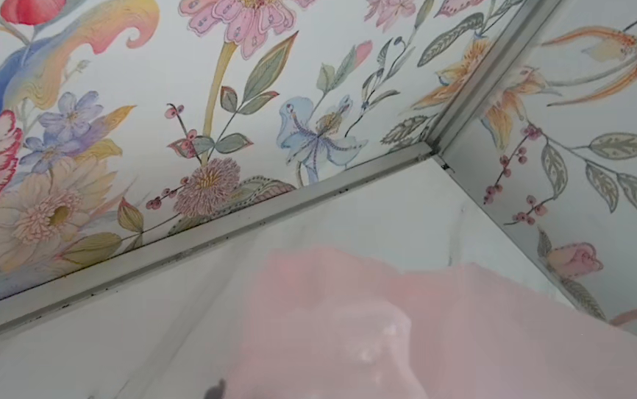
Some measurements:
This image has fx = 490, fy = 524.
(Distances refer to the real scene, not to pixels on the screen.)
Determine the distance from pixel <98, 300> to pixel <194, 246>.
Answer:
12.7 cm.
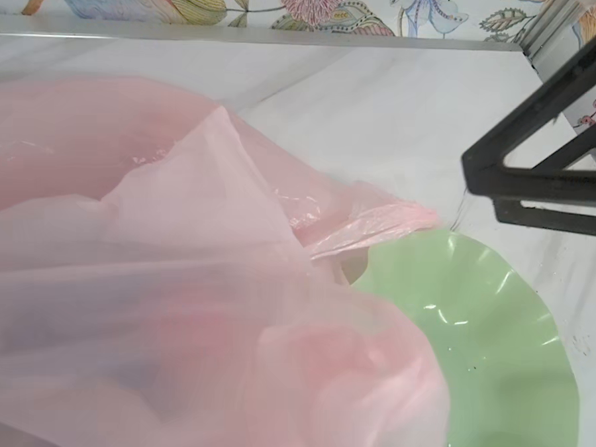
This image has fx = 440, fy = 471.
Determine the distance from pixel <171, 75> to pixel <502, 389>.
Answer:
42.7 cm.
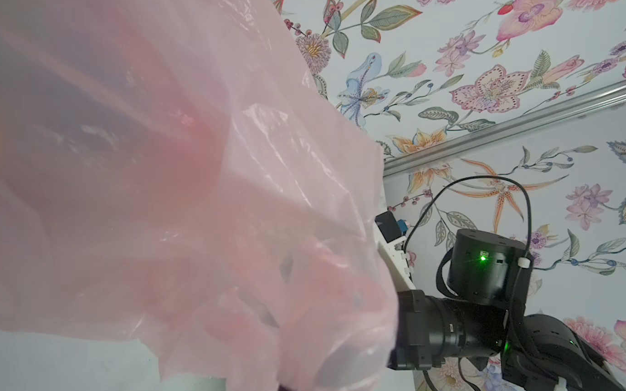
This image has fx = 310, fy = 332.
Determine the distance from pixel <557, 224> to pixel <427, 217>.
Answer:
28.0 cm.
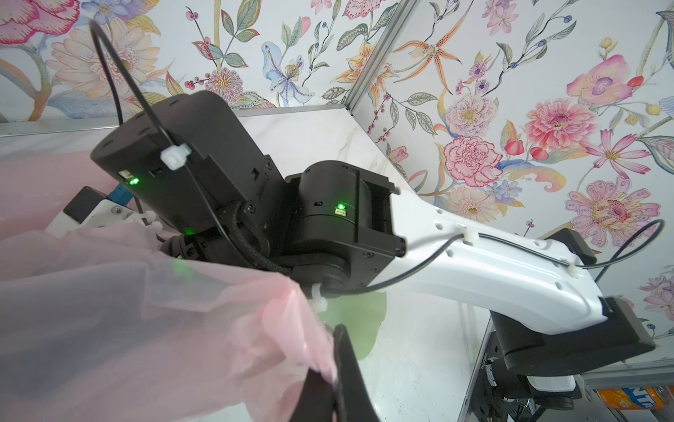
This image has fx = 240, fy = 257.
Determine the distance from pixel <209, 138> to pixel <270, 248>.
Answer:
6.6 cm.
